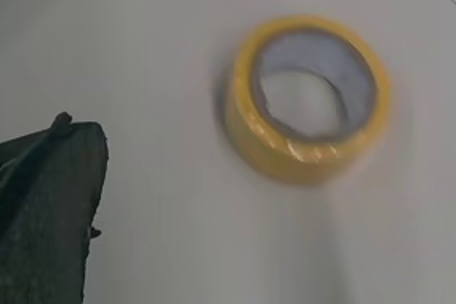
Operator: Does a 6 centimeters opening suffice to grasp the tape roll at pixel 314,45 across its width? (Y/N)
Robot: Y
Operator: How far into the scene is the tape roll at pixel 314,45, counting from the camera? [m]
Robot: Its depth is about 0.167 meters.
